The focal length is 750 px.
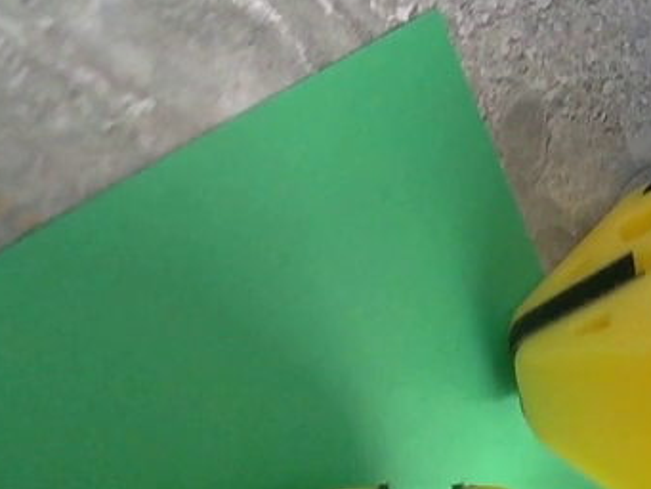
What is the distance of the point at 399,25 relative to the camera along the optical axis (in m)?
0.101

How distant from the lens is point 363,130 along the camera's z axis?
0.320 ft

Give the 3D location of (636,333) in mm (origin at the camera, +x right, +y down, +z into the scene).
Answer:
(36, 10, 84)

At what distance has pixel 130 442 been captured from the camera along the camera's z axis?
0.082 meters

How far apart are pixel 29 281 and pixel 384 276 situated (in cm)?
4.3

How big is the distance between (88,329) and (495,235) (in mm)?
59

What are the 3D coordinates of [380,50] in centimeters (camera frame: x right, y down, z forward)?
(0.7, -2.5, 9.9)

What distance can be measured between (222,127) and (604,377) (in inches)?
2.13

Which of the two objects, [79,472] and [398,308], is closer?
[79,472]

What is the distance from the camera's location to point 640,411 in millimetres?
85

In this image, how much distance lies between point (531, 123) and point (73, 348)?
7.4 cm

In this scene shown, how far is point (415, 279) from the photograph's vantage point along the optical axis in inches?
4.04

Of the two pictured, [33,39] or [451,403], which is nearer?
[33,39]

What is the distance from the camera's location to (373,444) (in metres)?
0.099

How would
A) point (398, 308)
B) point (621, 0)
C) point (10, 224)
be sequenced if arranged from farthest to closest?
point (621, 0) → point (398, 308) → point (10, 224)

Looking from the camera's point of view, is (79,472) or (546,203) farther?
(546,203)

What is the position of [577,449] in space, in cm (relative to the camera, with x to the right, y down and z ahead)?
(3.4, 2.8, 9.8)

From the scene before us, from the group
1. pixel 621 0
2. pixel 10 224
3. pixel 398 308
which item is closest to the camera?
pixel 10 224

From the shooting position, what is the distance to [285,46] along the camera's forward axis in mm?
91

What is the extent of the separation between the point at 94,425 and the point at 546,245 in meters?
0.072

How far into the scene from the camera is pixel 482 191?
0.109 m

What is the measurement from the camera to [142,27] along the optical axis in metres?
0.082
